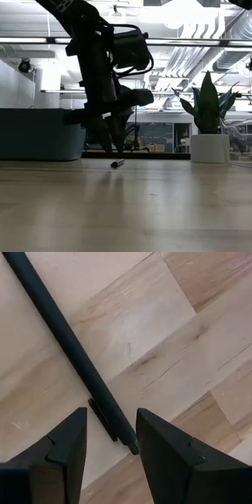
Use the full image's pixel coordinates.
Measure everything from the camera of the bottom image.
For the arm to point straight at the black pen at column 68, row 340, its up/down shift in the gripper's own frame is 33 mm up.
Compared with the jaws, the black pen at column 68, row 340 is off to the left.
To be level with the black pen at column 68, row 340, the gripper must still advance 27 mm.
